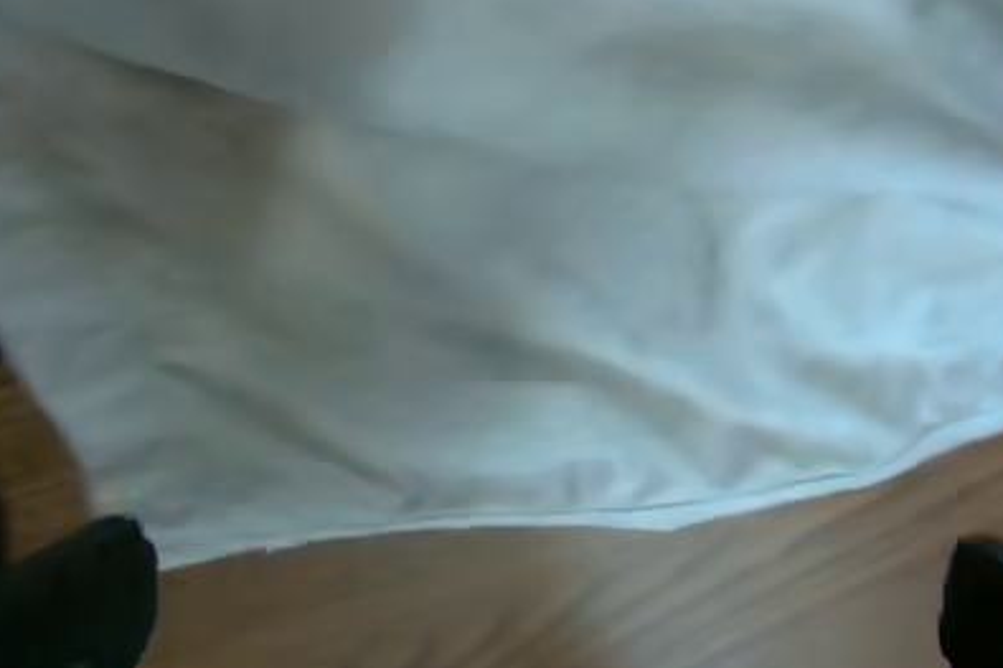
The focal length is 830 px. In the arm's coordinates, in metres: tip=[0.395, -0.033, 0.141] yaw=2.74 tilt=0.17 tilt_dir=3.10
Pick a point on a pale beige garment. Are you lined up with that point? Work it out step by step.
Pale beige garment: at (808, 143)
Spot straight below the gripper: (467, 186)
Gap right in the picture ≈ 0.101 m
Gap up in the picture ≈ 0.009 m
Picture right, in the arm's axes = (cos(yaw), sin(yaw)) = (cos(2.74), sin(2.74)) = (-0.920, 0.391)
Picture up, in the arm's axes = (-sin(yaw), cos(yaw)) = (-0.391, -0.920)
Move = gap right * picture right + gap up * picture up = 0.101 * (-0.920, 0.391) + 0.009 * (-0.391, -0.920) = (-0.096, 0.031) m
Goal = tip + move = (0.395, -0.033) + (-0.096, 0.031) = (0.299, -0.002) m
Distance to move = sqrt((-0.096)^2 + 0.031^2) = 0.101 m
Lined up (within 0.02 m)? 0.101 >= 0.02, so no
